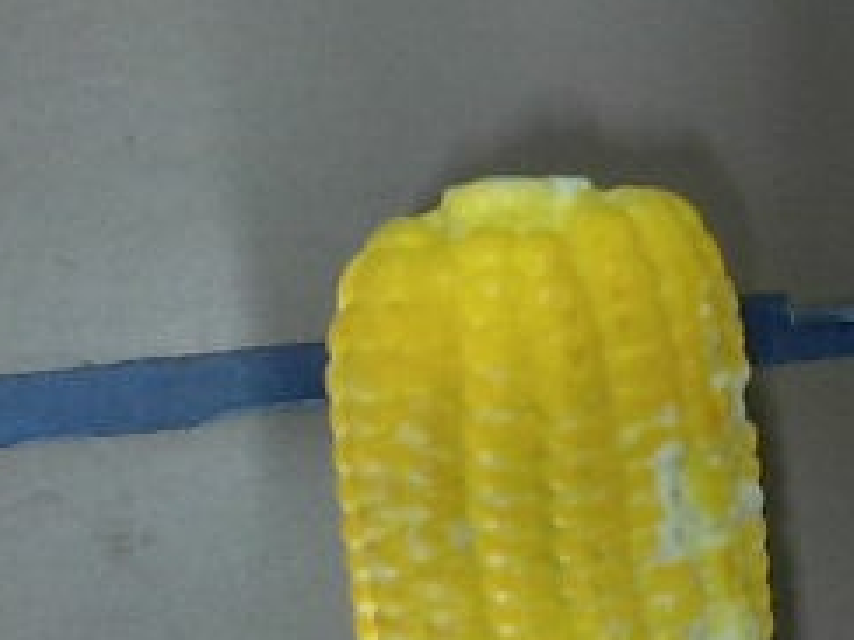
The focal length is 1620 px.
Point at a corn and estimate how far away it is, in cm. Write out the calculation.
Pixel: (547, 470)
Edge pixels: (353, 616), (768, 578)
Span in the image = √((768 - 353)² + (616 - 578)²) = 417 px
Real span ≈ 5.0 cm
Distance from the camera = focal length · real span / span in the image = 1620 · 5.0 / 417 = 19.4 cm
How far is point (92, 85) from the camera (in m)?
0.223
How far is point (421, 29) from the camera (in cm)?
22.3
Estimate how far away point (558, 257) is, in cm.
18.4
